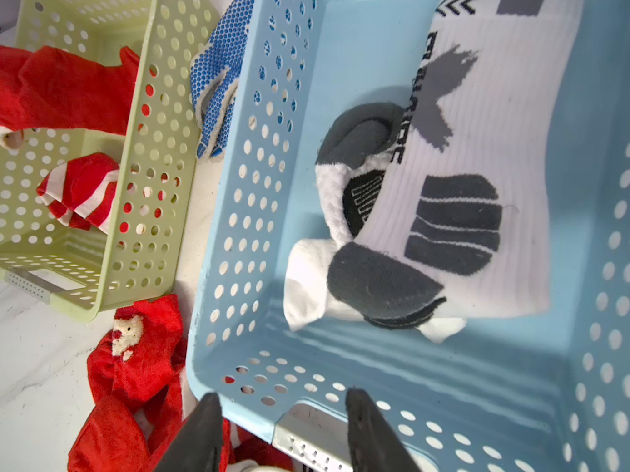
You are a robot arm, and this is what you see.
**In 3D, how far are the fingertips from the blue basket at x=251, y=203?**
13.9 cm

